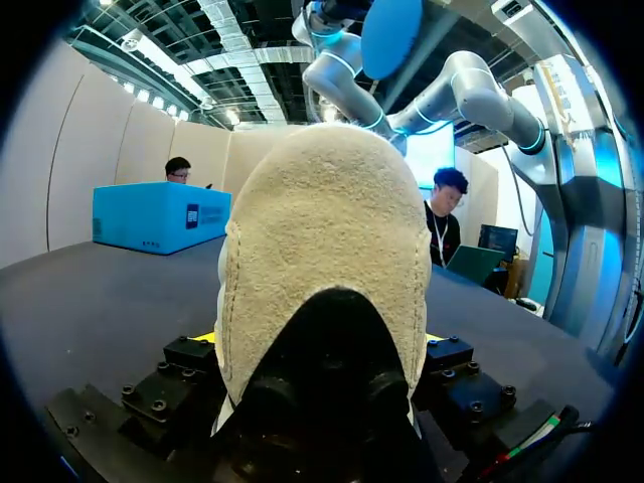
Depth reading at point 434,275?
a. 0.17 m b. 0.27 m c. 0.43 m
c
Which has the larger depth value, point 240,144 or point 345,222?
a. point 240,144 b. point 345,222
a
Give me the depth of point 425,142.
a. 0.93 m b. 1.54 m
b
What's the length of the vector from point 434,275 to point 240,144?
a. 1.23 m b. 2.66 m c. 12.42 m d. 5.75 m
b
